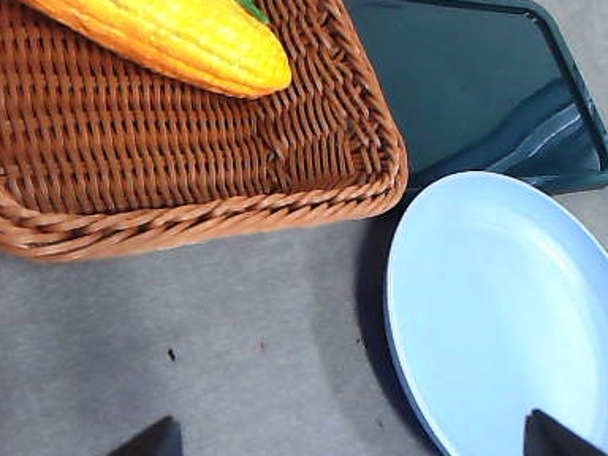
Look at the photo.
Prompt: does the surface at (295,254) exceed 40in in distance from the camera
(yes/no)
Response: No.

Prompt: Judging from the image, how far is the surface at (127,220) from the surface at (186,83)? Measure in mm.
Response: 127mm.

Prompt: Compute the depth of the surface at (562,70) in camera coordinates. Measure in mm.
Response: 568mm.

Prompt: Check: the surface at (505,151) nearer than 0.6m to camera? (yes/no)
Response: Yes.

